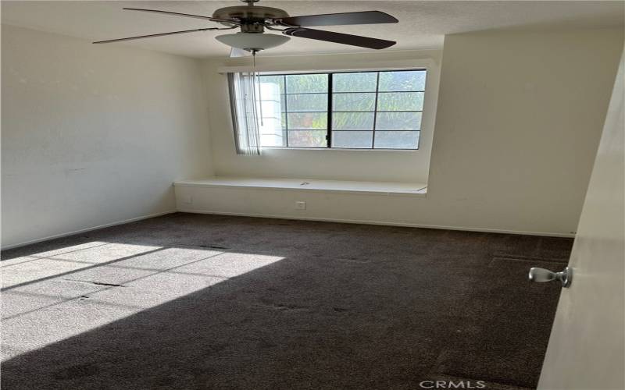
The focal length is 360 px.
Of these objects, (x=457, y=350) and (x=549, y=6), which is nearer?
(x=457, y=350)

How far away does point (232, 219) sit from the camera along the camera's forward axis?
4.63 meters

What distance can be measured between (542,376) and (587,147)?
10.9ft

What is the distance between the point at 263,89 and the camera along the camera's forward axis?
5.14 m

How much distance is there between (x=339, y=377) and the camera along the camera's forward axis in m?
1.79

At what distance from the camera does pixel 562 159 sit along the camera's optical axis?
3.66 m

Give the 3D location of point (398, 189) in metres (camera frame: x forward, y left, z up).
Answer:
(4.37, -1.05, 0.07)

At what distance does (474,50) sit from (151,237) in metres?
3.92

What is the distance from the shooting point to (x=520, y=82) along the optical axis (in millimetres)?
3619

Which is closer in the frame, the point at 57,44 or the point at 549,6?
the point at 549,6

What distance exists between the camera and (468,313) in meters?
2.37

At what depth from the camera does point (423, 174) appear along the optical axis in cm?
472

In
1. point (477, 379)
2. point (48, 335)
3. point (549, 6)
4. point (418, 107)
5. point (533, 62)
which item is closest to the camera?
point (477, 379)

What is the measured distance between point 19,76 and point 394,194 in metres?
3.94

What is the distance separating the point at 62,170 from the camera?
12.4ft

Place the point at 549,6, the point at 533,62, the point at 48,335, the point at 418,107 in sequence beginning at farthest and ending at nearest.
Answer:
1. the point at 418,107
2. the point at 533,62
3. the point at 549,6
4. the point at 48,335

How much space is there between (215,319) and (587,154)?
12.4 feet

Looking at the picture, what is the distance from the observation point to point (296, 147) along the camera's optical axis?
17.2 feet

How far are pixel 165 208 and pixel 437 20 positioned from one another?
13.0 feet

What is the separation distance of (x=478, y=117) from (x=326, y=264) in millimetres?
2253

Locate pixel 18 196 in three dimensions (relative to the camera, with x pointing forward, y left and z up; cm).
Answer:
(348, 284, -1)

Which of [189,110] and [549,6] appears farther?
[189,110]

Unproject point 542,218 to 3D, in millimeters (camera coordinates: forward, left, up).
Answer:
(3830, -2443, -245)
